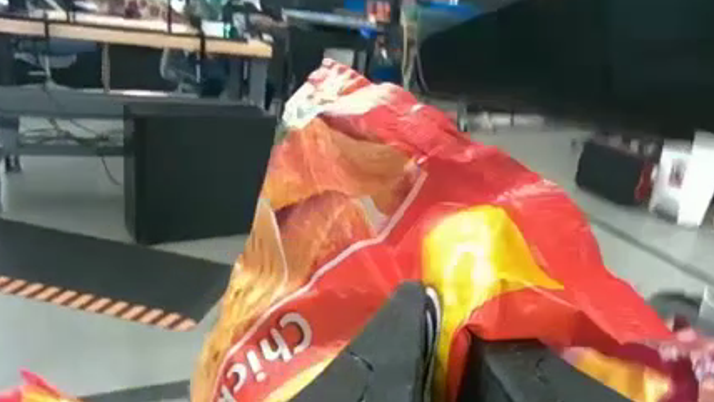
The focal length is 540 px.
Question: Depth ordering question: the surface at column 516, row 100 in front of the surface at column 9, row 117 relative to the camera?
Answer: yes

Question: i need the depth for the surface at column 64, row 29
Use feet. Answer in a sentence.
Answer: From where the picture was taken, the surface at column 64, row 29 is about 7.5 feet away.

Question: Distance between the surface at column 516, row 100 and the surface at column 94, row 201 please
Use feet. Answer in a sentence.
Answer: The 3D distance between the surface at column 516, row 100 and the surface at column 94, row 201 comes to 9.5 feet.

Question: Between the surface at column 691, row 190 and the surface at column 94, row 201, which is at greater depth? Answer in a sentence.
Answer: Depth comparison of the surface at column 691, row 190 and the surface at column 94, row 201: the farther is the surface at column 691, row 190.

